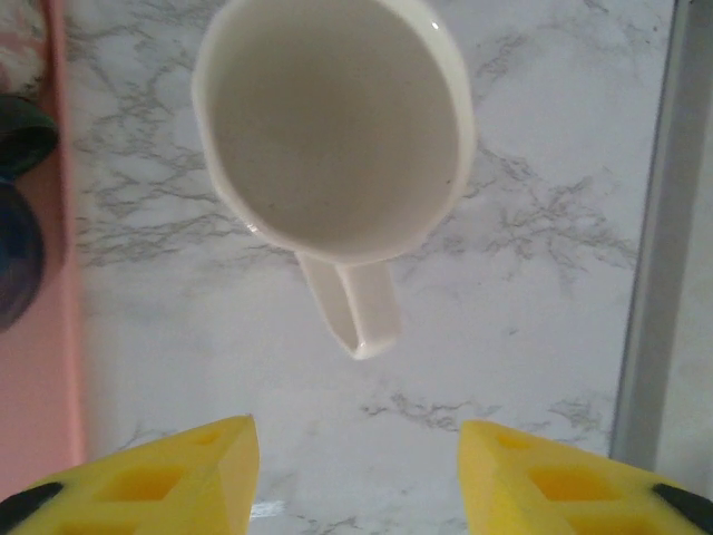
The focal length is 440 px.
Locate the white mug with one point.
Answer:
(333, 123)

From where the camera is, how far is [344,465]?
0.833 feet

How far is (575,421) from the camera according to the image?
12.29 inches

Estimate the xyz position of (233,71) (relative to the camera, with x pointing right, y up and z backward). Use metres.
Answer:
(-0.035, 0.057, -0.126)

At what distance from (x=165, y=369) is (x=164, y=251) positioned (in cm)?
5.8

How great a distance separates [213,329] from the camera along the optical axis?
22.2cm

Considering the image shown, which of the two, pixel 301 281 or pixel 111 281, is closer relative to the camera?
pixel 111 281

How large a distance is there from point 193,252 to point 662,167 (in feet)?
1.113

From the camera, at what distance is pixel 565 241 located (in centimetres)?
29.5

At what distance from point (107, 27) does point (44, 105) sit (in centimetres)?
4.6

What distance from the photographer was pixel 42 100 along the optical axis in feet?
0.606

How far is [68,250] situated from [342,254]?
0.141 metres

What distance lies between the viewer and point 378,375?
0.256 m

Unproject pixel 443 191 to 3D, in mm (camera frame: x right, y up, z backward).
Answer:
(28, 25, -139)

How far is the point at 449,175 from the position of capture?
13.9cm

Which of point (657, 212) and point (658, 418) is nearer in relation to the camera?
point (657, 212)

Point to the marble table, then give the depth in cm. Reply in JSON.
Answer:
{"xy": [535, 334], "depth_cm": 29.3}

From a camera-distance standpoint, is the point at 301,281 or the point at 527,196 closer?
the point at 301,281

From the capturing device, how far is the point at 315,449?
0.247 m
